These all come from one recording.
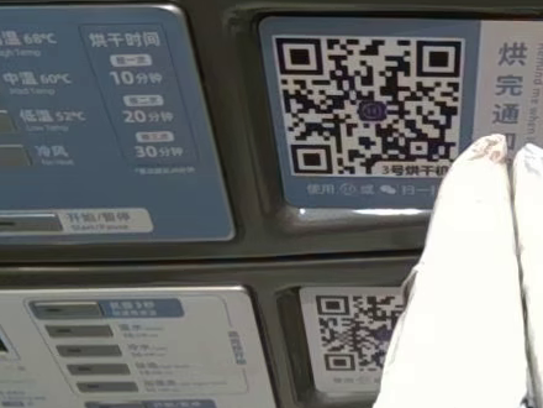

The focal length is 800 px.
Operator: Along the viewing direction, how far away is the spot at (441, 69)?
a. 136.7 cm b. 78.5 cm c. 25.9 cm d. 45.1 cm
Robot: c
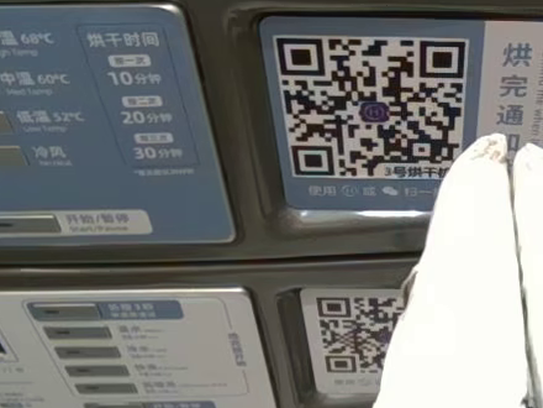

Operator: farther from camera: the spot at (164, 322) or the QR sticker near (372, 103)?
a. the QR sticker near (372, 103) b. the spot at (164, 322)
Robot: b
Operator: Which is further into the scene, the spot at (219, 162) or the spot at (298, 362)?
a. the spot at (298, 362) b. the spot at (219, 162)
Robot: a
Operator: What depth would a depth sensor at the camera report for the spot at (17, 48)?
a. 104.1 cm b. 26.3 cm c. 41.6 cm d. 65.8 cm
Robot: b
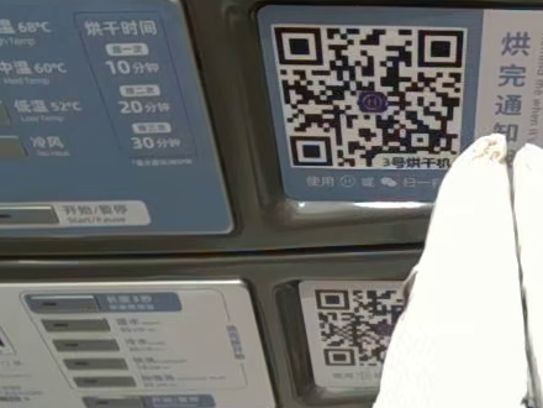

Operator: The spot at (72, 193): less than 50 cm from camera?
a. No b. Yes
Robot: b
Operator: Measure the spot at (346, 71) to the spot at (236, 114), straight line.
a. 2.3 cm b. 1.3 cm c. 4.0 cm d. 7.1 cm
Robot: c
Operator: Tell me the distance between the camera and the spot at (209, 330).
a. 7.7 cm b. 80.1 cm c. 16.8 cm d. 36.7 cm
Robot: d
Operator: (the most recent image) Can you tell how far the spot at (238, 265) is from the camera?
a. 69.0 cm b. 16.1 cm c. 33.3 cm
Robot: c
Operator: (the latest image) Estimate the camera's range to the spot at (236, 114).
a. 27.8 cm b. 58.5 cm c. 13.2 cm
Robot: a
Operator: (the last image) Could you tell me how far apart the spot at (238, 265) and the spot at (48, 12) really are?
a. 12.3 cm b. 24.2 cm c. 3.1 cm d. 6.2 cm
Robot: a
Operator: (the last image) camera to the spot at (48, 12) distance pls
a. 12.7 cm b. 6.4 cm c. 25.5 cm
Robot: c
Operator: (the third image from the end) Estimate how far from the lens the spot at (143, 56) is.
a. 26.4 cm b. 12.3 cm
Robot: a
